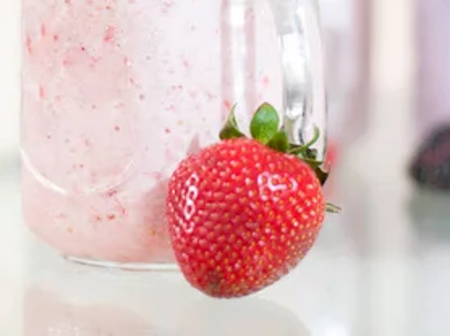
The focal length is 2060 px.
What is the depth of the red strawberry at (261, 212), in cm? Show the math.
Opposite edges: (261, 104), (260, 290)
Real span ≈ 5.2 cm
Span in pixels = √((261 − 260)² + (290 − 104)²) = 186 px
Distance from the camera = focal length × real span / span in pixels = 2060 × 5.2 / 186 = 57.6 cm
